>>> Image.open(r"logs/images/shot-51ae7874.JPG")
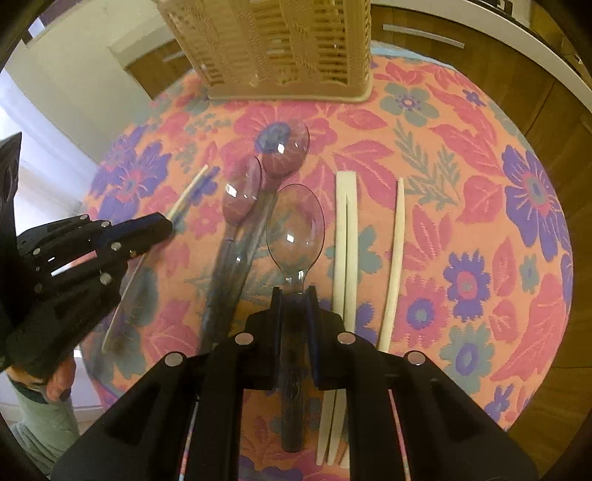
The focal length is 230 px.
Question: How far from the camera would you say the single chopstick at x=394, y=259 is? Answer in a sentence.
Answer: From the viewpoint of this photo, the single chopstick at x=394, y=259 is 0.128 m away.

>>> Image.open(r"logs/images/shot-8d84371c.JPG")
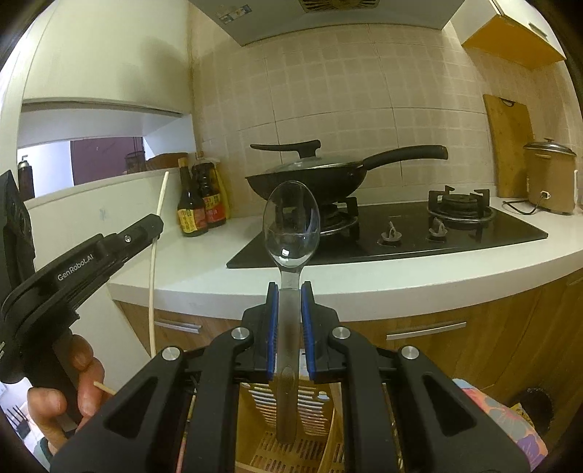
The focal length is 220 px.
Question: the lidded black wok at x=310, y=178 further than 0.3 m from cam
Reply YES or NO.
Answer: YES

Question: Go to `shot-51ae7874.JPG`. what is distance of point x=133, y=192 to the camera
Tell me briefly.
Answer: Point x=133, y=192 sits 0.199 m from the camera.

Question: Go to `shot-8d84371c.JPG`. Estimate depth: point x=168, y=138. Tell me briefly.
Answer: Point x=168, y=138 is at a depth of 0.870 m.

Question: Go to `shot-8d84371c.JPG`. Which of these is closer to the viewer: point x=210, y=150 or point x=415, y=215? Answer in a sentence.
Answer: Of point x=210, y=150 and point x=415, y=215, the lower depth value goes to point x=415, y=215.

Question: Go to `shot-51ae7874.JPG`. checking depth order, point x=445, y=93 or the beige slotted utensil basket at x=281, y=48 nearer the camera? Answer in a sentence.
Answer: Between point x=445, y=93 and the beige slotted utensil basket at x=281, y=48, the one more in the foreground is the beige slotted utensil basket at x=281, y=48.

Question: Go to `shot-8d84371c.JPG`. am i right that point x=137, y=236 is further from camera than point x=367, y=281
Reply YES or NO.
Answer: NO

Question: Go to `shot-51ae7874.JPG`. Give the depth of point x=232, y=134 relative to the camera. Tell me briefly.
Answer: The camera sees point x=232, y=134 at a depth of 0.191 m.

